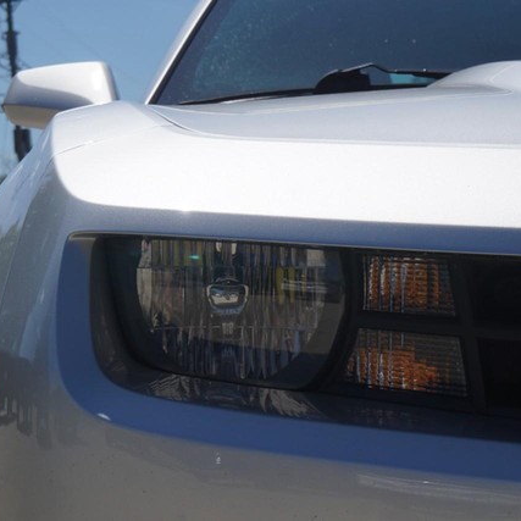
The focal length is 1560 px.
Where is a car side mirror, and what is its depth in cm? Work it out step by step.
Pixel: (56, 92)
Edge pixels: (1, 105), (111, 77)
Size in the image = √((111 − 1)² + (105 − 77)²) = 114 px
Physical size ≈ 24.9 cm
Depth = focal length × physical size / size in the image = 1560 × 24.9 / 114 = 340.7 cm
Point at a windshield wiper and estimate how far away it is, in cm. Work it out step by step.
Pixel: (330, 84)
Edge pixels: (178, 104), (449, 72)
Size in the image = √((449 − 178)² + (104 − 72)²) = 273 px
Physical size ≈ 53.5 cm
Depth = focal length × physical size / size in the image = 1560 × 53.5 / 273 = 305.7 cm
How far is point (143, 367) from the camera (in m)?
2.247
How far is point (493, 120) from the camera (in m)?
2.252
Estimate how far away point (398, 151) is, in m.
2.168
